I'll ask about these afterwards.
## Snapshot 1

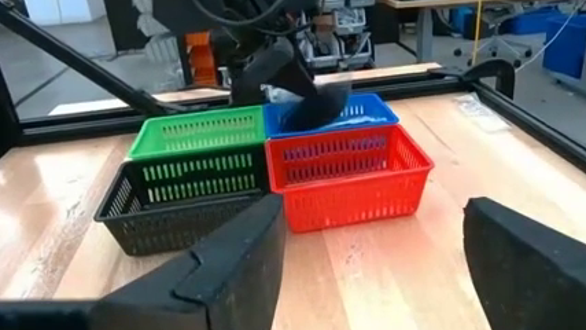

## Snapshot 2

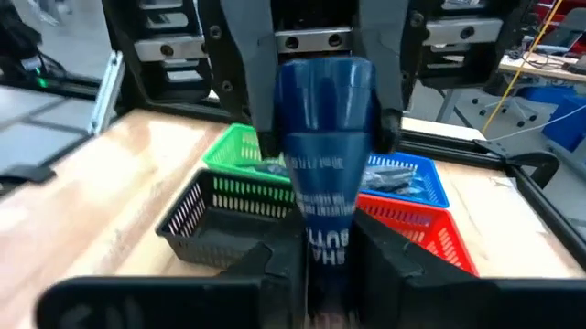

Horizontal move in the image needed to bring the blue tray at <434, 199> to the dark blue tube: left.
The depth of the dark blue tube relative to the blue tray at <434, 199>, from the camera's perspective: closer.
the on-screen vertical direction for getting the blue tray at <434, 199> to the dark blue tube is up
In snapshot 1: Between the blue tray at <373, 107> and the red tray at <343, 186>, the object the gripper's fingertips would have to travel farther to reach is the blue tray.
